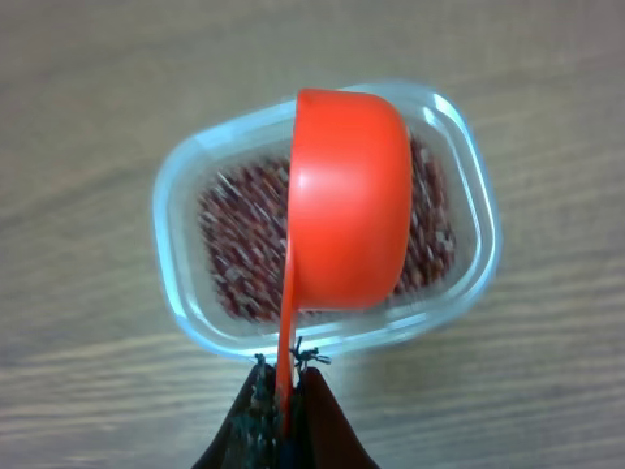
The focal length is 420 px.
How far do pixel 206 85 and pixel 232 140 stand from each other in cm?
10.8

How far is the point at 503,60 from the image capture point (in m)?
0.269

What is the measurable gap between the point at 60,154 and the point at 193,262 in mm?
165

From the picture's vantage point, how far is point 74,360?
27.8 cm

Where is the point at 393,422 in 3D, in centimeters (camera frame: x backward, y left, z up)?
(-25.0, -4.8, -11.1)

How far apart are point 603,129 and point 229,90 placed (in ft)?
0.775

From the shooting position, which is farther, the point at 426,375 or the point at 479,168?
the point at 426,375

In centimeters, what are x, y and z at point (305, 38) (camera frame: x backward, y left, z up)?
(-28.8, 0.5, 13.4)

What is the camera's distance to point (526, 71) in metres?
0.267

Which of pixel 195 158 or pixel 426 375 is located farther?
pixel 426 375

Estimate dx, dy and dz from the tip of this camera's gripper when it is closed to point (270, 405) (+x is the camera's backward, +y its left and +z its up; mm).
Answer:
(23, 4, 5)

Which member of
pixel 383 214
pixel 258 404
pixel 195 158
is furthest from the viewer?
pixel 195 158

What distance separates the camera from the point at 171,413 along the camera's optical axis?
266 mm

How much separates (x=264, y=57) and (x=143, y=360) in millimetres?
219

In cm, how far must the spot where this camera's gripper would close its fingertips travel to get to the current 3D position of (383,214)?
4.3

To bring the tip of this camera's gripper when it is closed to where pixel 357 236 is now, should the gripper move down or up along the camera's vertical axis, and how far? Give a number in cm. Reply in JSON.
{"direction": "up", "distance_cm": 3.4}

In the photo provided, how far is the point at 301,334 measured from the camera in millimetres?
197

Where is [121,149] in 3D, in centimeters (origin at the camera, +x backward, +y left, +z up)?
(-29.4, 13.5, 6.1)

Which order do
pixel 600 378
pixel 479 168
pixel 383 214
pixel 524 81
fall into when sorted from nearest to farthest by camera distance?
pixel 383 214 < pixel 479 168 < pixel 600 378 < pixel 524 81

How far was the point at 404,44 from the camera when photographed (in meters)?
0.279

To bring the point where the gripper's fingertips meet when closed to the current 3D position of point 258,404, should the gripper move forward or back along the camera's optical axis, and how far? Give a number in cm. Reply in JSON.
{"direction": "back", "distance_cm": 2.4}

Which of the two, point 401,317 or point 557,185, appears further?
point 557,185

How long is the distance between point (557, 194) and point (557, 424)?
0.131 m

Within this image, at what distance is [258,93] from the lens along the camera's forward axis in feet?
0.942

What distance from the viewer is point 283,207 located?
0.758 feet

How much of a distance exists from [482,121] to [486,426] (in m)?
0.181

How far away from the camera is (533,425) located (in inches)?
9.53
